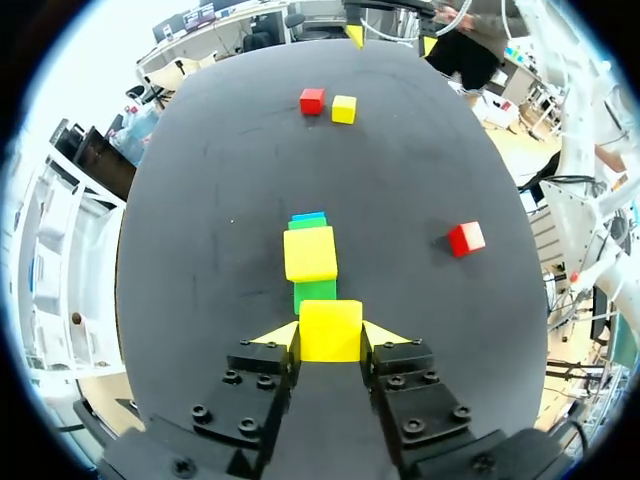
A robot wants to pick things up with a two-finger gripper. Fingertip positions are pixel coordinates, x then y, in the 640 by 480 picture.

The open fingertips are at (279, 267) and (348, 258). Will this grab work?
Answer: Yes

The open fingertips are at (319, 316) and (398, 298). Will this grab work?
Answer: No

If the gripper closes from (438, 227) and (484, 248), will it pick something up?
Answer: Yes

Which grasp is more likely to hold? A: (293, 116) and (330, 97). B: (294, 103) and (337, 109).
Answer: A

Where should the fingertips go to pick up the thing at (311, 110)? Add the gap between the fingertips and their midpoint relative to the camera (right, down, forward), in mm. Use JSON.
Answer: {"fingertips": [[296, 105], [330, 106]], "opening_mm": 54, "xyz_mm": [-26, -213, 272]}

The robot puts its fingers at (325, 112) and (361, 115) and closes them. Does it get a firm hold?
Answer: Yes

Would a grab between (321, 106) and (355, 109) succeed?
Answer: No

